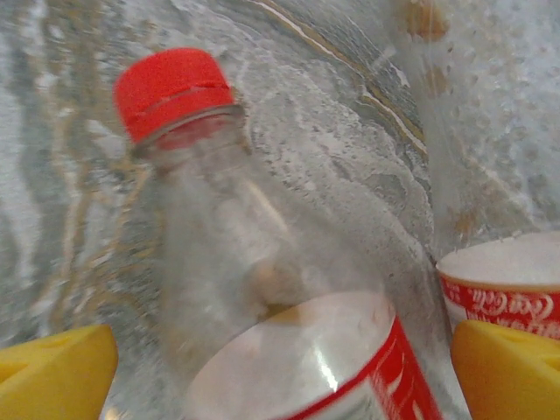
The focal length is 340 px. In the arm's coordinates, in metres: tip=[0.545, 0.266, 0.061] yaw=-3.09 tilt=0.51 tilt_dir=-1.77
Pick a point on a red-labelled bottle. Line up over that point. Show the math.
Red-labelled bottle: at (292, 340)
Spot straight below the gripper: (285, 339)
Offset right in the picture ≈ -0.001 m
Offset up in the picture ≈ 0.004 m
Picture right, in the arm's axes = (cos(yaw), sin(yaw)) = (cos(-3.09), sin(-3.09)) = (-0.999, -0.052)
Picture up, in the arm's axes = (-sin(yaw), cos(yaw)) = (0.052, -0.999)
Move = offset right × picture right + offset up × picture up = -0.001 × (-0.999, -0.052) + 0.004 × (0.052, -0.999) = (0.001, -0.004) m
New position = tip + move = (0.545, 0.266) + (0.001, -0.004) = (0.546, 0.262) m
Distance to move = √(0.001² + (-0.004)²) = 0.004 m
Lined up already (within 0.02 m)? 0.004 < 0.02, so yes
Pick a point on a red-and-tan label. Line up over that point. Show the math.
Red-and-tan label: at (528, 311)
Spot straight below the gripper: (285, 339)
Offset right in the picture ≈ 0.059 m
Offset up in the picture ≈ 0.009 m
Picture right, in the arm's axes = (cos(yaw), sin(yaw)) = (cos(-3.09), sin(-3.09)) = (-0.999, -0.052)
Picture up, in the arm's axes = (-sin(yaw), cos(yaw)) = (0.052, -0.999)
Move = offset right × picture right + offset up × picture up = 0.059 × (-0.999, -0.052) + 0.009 × (0.052, -0.999) = (-0.058, -0.012) m
New position = tip + move = (0.545, 0.266) + (-0.058, -0.012) = (0.487, 0.254) m
Distance to move = √((-0.058)² + (-0.012)²) = 0.059 m
Lined up already (within 0.02 m)? 0.059 ≥ 0.02, so no
